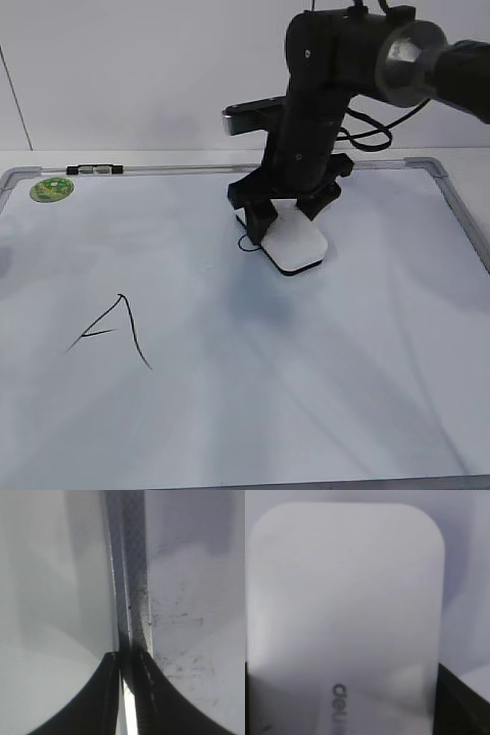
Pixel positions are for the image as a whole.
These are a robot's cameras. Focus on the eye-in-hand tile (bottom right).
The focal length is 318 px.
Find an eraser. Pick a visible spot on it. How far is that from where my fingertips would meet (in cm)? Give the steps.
Where the fingertips would meet: pixel (338, 680), depth ≈ 12.1 cm
Eraser: pixel (344, 619), depth ≈ 9.7 cm
Forward = object depth - fingertip depth = 9.7 - 12.1 = -2.4 cm
Right of the fingertips ≈ 0.2 cm
Down from the fingertips ≈ -2.4 cm
Distance = √(forward² + right² + down²) = √((-2.4)² + 0.2² + (-2.4)²) = 3.4 cm
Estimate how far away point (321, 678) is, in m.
0.10
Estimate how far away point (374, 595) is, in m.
0.10
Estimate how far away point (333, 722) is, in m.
0.10
